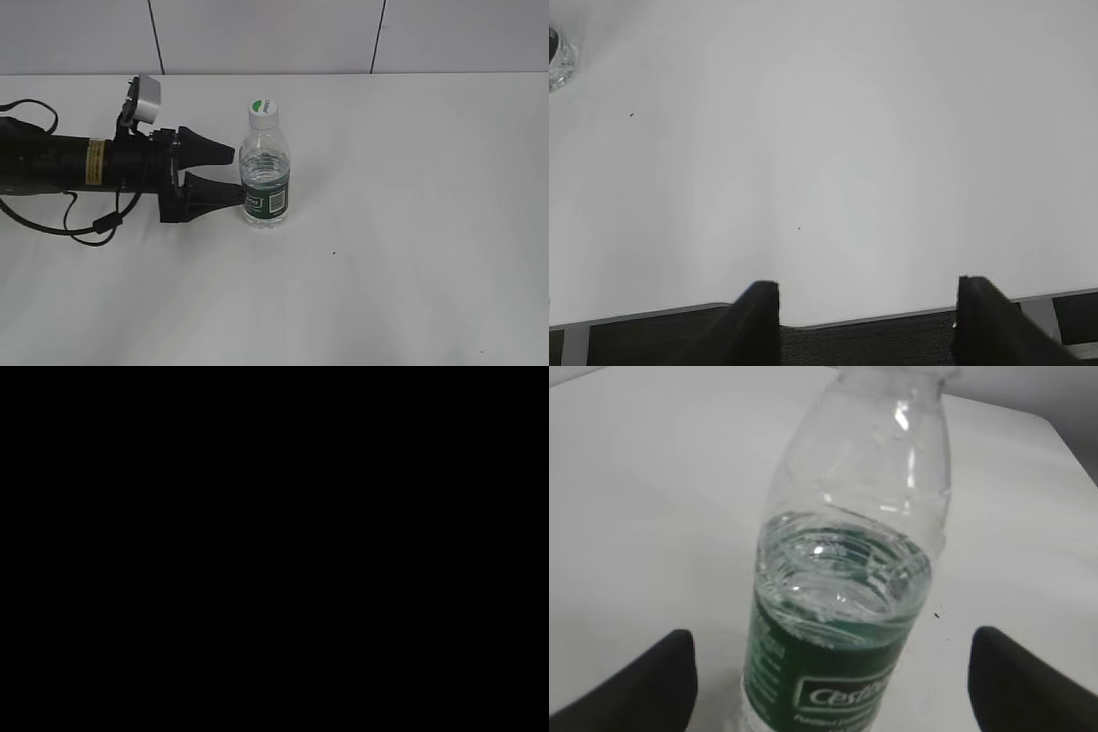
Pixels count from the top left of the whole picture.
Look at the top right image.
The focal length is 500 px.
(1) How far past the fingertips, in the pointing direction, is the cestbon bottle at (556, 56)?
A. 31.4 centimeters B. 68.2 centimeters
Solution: A
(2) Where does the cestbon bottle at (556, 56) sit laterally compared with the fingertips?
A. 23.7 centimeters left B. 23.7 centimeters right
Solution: A
